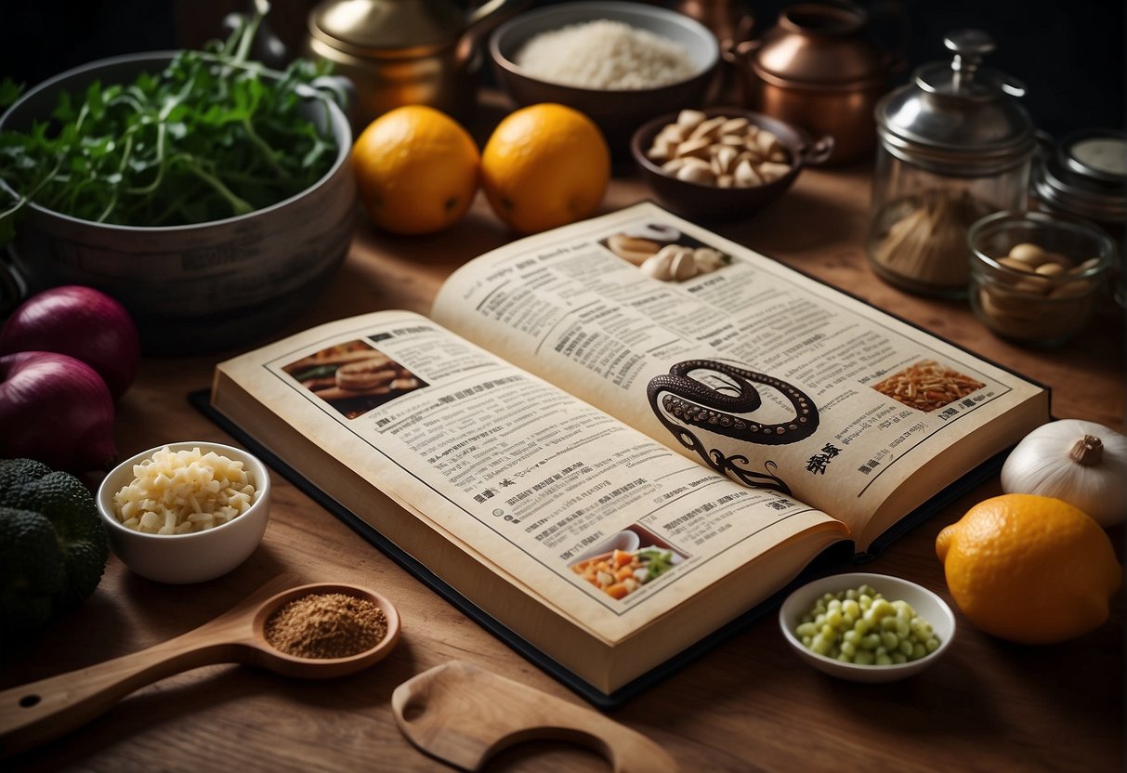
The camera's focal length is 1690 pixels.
The actual length of the small glass jar at (945, 167) is close to 144 mm.
Measured end to end, the ceramic bowl at (725, 197) is approximately 109 mm.
The true width of the small glass jar at (945, 167) is 82 mm.
